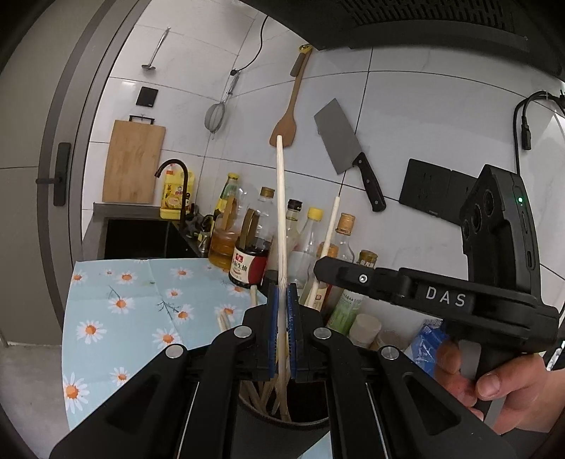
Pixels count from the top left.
Relative to the camera, pixel 212,97 sits at a depth of 873 mm.
Seen from the camera, pixel 188,280 lies at a depth of 500 mm.
The camera is separated from pixel 198,280 by 512 mm.
The depth offset of pixel 194,341 relative to pixel 400,295 is 224 mm.
